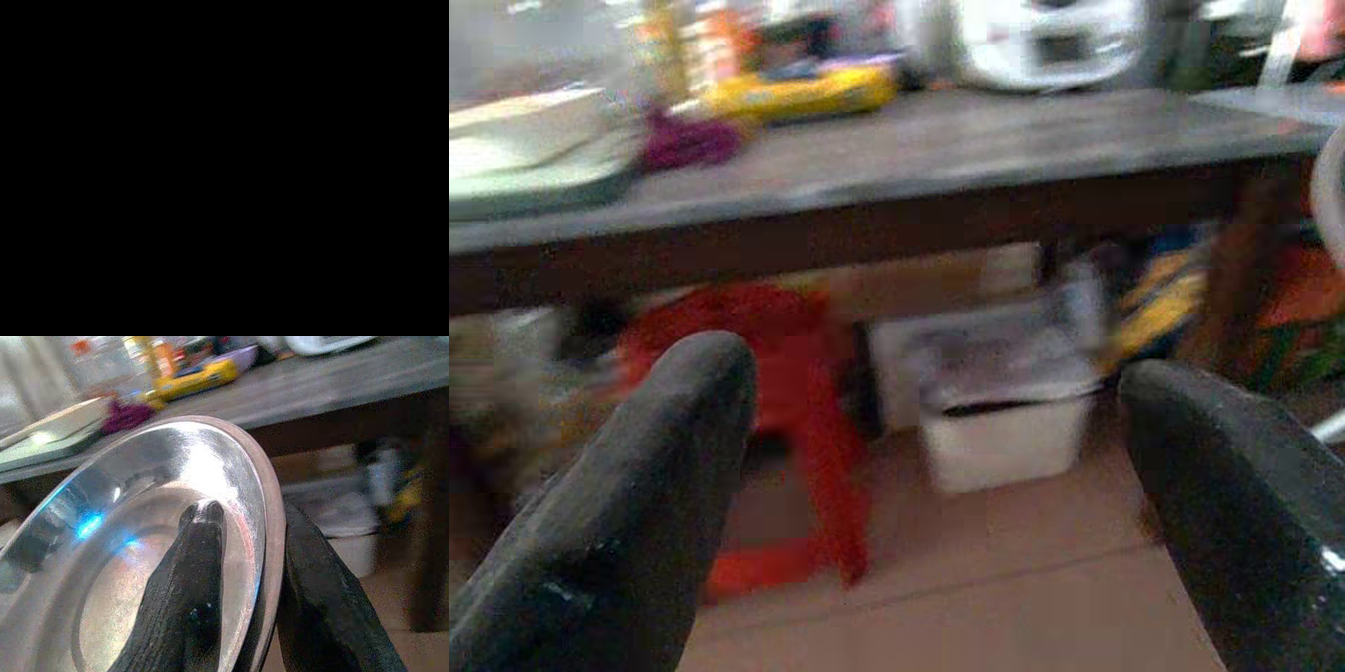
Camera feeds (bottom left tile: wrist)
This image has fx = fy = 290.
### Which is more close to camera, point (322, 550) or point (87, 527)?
It looks like point (322, 550) is nearer.

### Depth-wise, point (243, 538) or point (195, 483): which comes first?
Point (243, 538), by the look of it.

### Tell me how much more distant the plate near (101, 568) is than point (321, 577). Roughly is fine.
It's 114 mm farther away.

